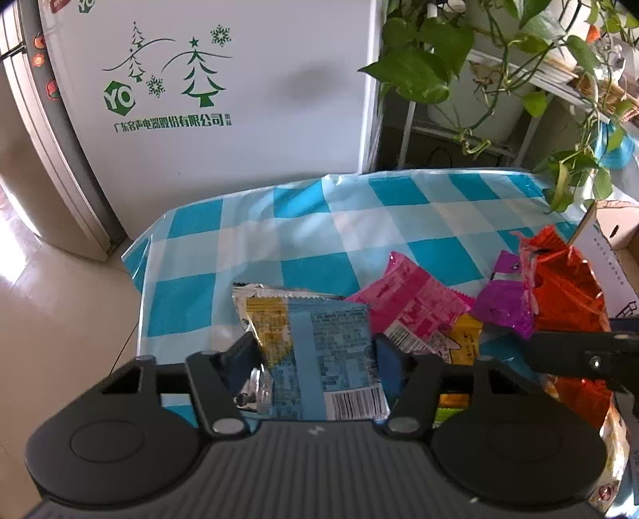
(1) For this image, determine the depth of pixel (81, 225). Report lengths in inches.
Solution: 19.3 inches
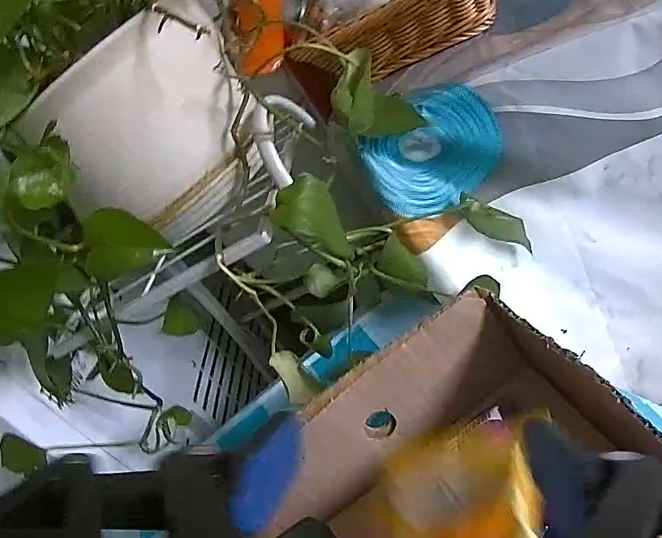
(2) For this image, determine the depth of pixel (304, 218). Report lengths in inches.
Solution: 13.8 inches
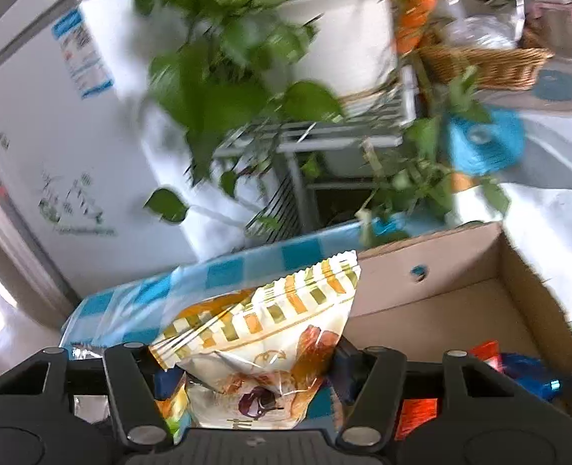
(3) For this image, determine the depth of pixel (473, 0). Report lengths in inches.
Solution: 21.0 inches
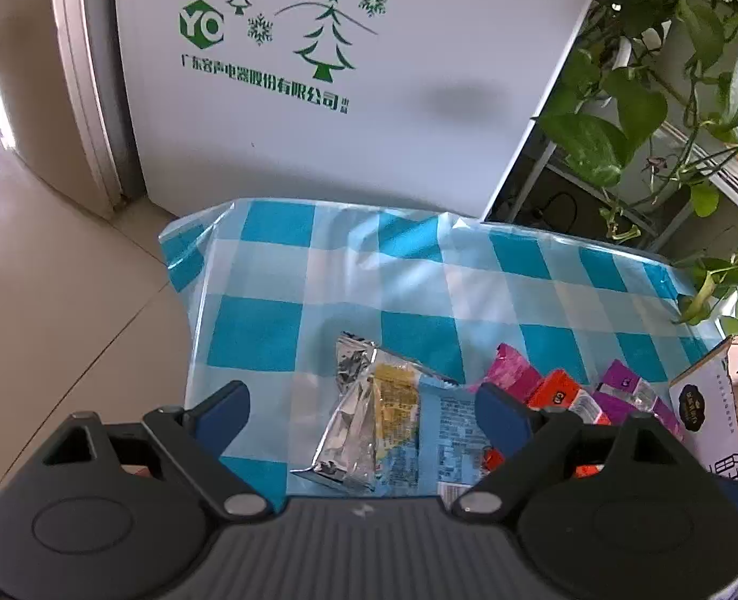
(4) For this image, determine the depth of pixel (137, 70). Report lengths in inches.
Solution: 15.8 inches
